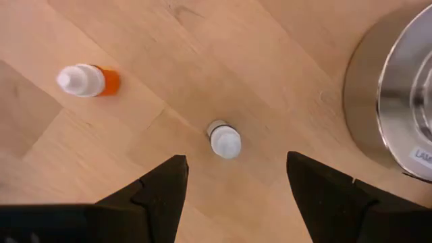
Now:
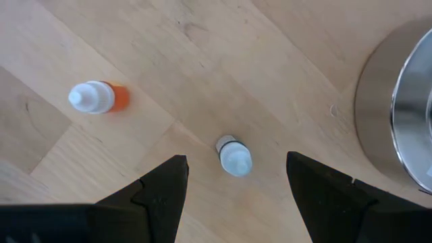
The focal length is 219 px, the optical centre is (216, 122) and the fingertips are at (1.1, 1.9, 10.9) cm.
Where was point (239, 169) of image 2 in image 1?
[229, 152]
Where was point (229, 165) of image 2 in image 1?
[219, 148]
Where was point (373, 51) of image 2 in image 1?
[363, 37]
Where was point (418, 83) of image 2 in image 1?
[404, 69]
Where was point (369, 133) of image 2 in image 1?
[357, 119]
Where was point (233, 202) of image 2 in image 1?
[223, 184]
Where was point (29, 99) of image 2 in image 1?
[18, 83]
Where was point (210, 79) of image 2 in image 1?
[201, 65]
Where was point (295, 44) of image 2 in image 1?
[287, 30]
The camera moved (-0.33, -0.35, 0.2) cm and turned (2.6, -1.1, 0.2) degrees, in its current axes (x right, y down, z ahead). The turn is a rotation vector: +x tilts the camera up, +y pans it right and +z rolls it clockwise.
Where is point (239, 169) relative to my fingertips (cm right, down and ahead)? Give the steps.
Same point in image 1: (229, 152)
Lens distortion: small
With the camera's turn undone = (229, 152) rotated by (-2.6, 1.1, -0.2) degrees = (233, 162)
Shift in y = 162 - 169 = -7 px, too small to triangulate
Depth by eye: about 11.1 cm
Right of the camera = (x - centre x) * depth / focal length = (239 - 216) * 11.1 / 219 = 1.2 cm
Down from the camera = (y - centre y) * depth / focal length = (169 - 122) * 11.1 / 219 = 2.4 cm
From the fingertips = (right, down, depth) - fingertips = (1.2, 2.4, 11.1) - (1.1, 1.9, 10.9) = (0.1, 0.5, 0.2) cm
Between the fingers? yes
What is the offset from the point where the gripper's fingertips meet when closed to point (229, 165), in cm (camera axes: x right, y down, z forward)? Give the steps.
Same point in image 1: (219, 148)
Lens distortion: small
With the camera's turn undone = (219, 148) rotated by (-2.6, 1.1, -0.2) degrees = (223, 158)
Shift in y = 158 - 165 = -7 px, too small to triangulate
Depth by eye: about 11.5 cm
Right of the camera = (x - centre x) * depth / focal length = (229 - 216) * 11.5 / 219 = 0.7 cm
Down from the camera = (y - centre y) * depth / focal length = (165 - 122) * 11.5 / 219 = 2.3 cm
From the fingertips = (right, down, depth) - fingertips = (0.7, 2.3, 11.5) - (1.1, 1.9, 10.9) = (-0.4, 0.4, 0.6) cm
Between the fingers? yes
